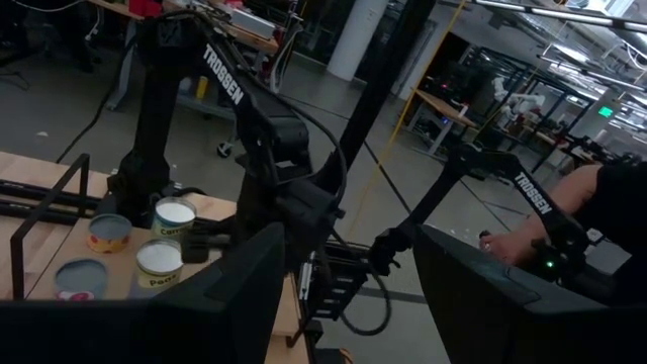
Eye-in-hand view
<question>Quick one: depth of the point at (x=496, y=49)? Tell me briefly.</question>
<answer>Roughly 490 cm.</answer>
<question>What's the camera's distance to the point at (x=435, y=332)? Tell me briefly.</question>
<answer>Roughly 208 cm.</answer>
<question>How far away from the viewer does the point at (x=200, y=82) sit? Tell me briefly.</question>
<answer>Roughly 281 cm from the viewpoint.</answer>
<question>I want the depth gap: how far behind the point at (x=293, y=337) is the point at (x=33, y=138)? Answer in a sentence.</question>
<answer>I'd say 141 cm.</answer>
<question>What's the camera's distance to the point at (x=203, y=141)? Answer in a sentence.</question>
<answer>I'd estimate 283 cm.</answer>
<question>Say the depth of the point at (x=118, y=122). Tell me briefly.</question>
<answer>Around 253 cm.</answer>
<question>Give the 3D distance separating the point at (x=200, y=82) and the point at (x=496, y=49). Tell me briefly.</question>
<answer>roughly 437 cm</answer>
